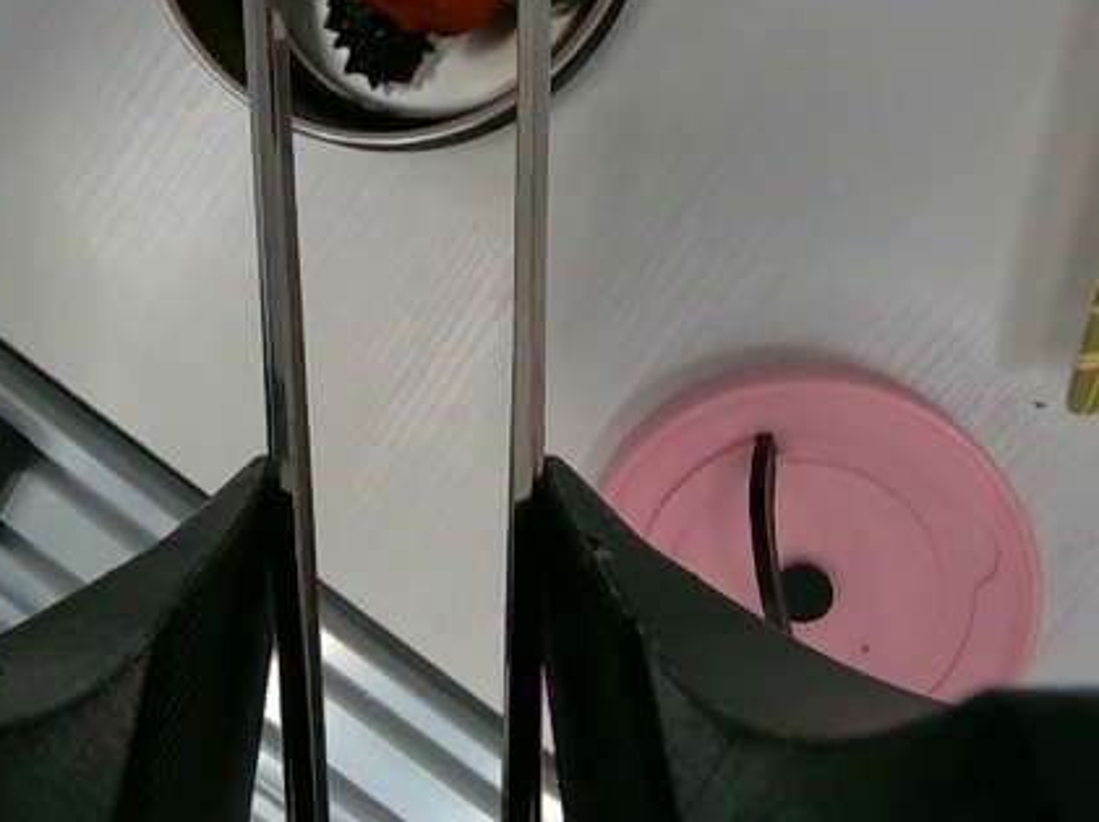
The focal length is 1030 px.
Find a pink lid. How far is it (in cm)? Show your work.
Position in the image: (891, 504)
Edge pixels: (672, 404), (1037, 628)
Span in pixels = √((1037 − 672)² + (628 − 404)²) = 428 px
Actual span ≈ 11.3 cm
Distance = focal length × actual span / span in pixels = 1030 × 11.3 / 428 = 27.2 cm
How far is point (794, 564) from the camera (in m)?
0.28
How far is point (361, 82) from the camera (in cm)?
28.7
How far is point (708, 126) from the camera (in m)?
0.28
